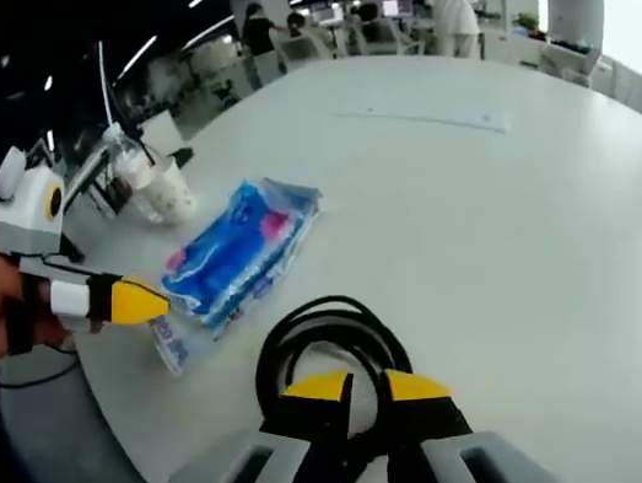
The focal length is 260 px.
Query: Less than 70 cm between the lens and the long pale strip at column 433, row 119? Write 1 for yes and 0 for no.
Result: 1
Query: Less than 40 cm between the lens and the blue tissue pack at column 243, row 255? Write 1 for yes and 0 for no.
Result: 1
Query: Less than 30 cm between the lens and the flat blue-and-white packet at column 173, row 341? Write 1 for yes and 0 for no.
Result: 1
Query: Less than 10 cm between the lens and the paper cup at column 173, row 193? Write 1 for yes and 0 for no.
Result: 0
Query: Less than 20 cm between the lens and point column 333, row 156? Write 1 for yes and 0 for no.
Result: 0
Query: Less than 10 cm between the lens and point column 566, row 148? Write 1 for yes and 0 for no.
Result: 0
